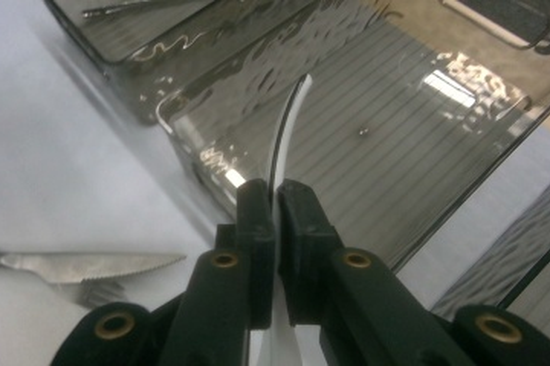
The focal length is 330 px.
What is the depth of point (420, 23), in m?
0.301
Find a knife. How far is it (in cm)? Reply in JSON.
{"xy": [61, 269], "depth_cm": 22.2}
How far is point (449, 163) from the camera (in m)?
0.254
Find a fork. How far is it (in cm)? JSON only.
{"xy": [95, 293], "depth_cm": 22.9}
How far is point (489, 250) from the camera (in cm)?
22.9
